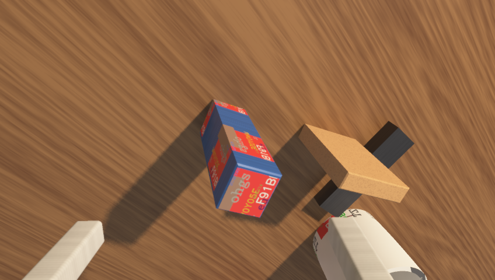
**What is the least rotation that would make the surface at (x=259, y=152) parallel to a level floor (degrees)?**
90 deg.

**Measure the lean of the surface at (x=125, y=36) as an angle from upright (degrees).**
90 deg.

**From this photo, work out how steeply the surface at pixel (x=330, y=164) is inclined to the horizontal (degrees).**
90 deg.

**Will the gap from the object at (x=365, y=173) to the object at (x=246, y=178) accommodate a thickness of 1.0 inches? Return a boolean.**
True

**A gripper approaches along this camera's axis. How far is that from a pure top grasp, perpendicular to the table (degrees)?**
29 deg.

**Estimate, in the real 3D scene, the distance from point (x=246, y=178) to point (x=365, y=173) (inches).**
3.5 inches.

